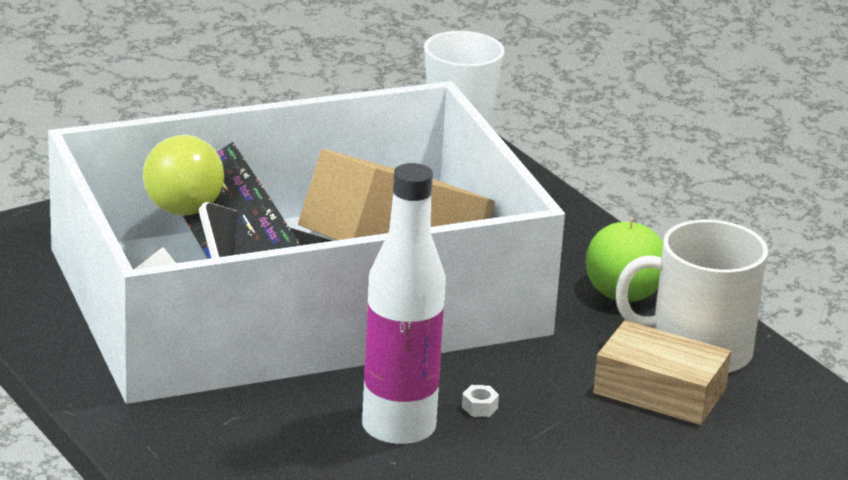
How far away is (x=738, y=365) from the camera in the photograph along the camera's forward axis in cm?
206.4

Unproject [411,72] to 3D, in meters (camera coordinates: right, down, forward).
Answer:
(-0.022, -0.301, 4.354)

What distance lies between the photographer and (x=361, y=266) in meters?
1.99

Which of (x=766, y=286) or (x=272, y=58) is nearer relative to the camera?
(x=766, y=286)

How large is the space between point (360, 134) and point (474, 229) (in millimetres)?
254

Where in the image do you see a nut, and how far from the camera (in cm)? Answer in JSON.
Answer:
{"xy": [480, 401], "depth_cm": 197.8}

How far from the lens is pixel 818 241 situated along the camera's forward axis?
389.4cm

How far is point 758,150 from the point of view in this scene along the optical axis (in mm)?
4160

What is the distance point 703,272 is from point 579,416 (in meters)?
0.16

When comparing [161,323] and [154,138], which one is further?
[154,138]

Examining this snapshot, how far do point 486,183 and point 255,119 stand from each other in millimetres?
216

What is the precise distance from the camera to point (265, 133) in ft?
7.19

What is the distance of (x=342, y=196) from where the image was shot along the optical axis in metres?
2.05

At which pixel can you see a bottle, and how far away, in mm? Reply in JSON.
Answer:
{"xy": [405, 318], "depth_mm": 1885}

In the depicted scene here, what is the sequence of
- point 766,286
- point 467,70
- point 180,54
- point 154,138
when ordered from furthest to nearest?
point 180,54 → point 766,286 → point 467,70 → point 154,138

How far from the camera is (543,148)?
4124mm

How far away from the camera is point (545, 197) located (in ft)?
6.77

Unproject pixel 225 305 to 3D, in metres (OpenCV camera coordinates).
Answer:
(-0.161, 0.053, 1.961)

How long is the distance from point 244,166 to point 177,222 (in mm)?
113
